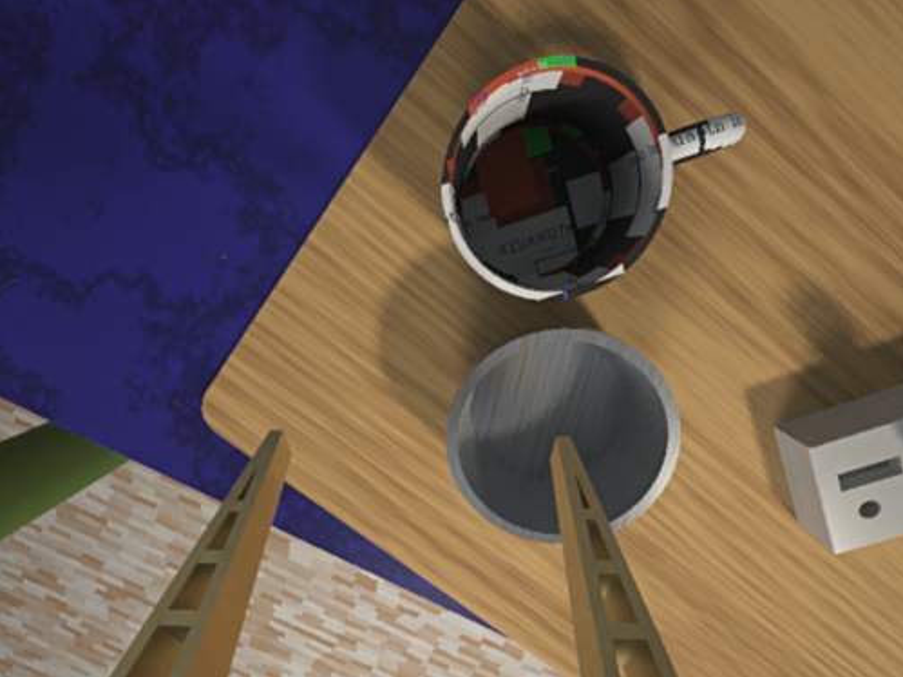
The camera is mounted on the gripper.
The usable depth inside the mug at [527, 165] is 3 inches.
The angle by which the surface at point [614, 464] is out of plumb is 12°.
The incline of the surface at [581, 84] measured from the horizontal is 89°.
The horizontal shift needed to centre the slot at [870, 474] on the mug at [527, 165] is 8 inches.
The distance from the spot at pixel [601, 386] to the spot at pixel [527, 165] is 4 inches.
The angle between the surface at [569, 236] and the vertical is 90°.
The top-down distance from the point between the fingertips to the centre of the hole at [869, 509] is 8 inches.
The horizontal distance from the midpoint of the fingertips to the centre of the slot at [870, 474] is 8 inches.
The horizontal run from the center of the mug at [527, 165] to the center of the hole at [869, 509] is 8 inches.
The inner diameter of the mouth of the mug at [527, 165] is 3 inches.
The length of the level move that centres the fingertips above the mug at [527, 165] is 3 inches.
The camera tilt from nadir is 11°.
